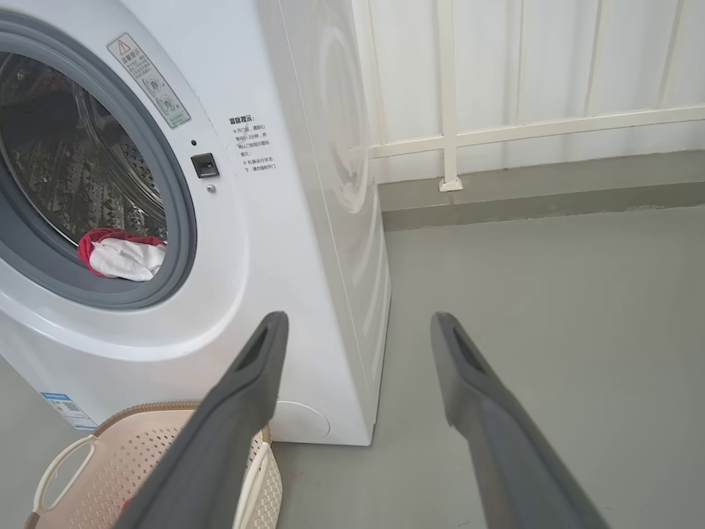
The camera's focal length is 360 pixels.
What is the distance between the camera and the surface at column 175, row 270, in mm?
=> 411 millimeters
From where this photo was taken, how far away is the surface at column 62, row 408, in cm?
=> 60.7 centimeters
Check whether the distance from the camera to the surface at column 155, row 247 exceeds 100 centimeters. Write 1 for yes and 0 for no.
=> 0
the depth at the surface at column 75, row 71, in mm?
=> 311 millimeters
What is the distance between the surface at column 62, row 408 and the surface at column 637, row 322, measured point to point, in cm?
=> 106.2 centimeters
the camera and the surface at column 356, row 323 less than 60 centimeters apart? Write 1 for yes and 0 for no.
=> 1
